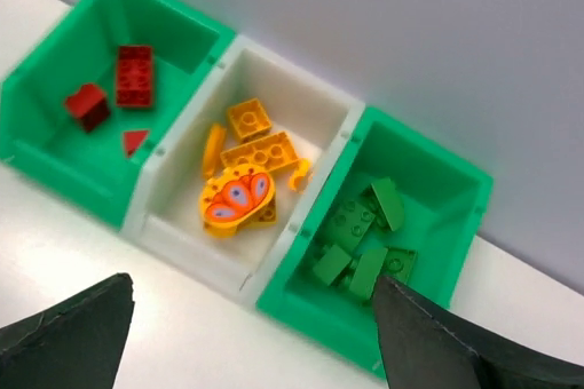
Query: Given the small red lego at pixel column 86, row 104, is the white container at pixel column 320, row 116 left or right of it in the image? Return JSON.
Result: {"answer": "right"}
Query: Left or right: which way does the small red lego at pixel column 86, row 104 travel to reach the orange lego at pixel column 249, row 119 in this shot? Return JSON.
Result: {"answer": "right"}
